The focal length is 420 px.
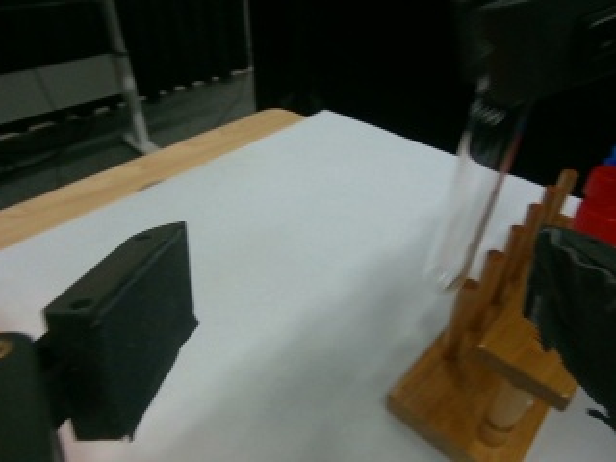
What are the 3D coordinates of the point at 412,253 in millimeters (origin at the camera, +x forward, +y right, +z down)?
(335, 85, 18)

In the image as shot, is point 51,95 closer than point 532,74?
No

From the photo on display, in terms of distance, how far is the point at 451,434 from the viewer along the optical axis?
204mm

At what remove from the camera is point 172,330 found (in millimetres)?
88

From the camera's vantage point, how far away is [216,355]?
0.846ft

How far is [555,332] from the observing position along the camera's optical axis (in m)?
0.084

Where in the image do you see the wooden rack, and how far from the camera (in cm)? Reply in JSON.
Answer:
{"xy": [489, 355], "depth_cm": 15.9}

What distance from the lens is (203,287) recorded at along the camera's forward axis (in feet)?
0.994

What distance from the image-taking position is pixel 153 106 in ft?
7.120

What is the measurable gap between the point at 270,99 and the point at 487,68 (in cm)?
146.1

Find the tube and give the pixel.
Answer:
[470,210]

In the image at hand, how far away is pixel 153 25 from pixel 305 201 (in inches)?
81.56

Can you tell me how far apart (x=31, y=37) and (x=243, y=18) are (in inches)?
44.71

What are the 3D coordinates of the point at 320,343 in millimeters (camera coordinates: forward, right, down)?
(265, 8, 71)

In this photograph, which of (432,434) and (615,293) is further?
(432,434)

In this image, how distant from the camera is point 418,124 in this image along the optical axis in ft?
3.347

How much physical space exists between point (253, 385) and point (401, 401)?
0.084 metres

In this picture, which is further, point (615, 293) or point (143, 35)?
point (143, 35)

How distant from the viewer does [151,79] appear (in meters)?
2.171
